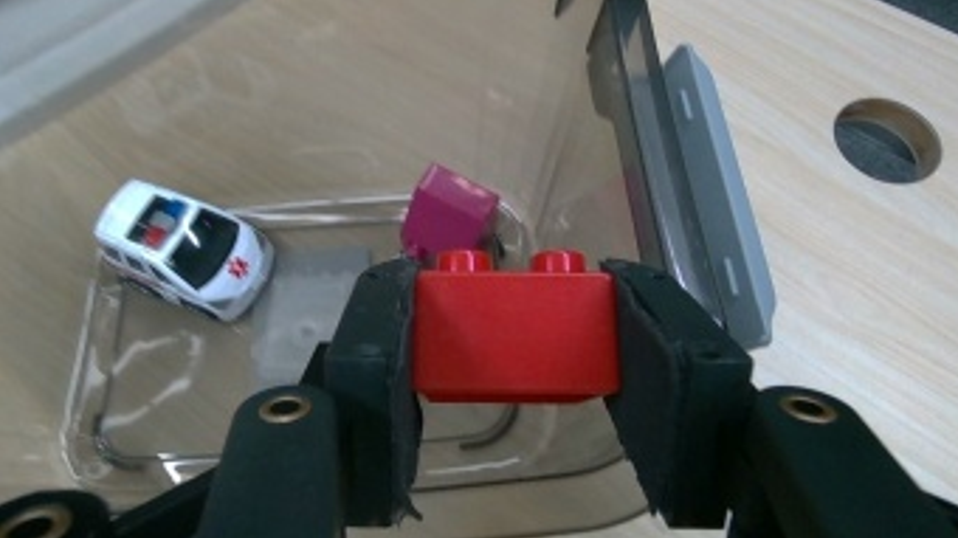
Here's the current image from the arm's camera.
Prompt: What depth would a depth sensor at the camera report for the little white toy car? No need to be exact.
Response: Maybe 235 millimetres.

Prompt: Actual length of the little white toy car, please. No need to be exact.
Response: Best guess, 66 millimetres.

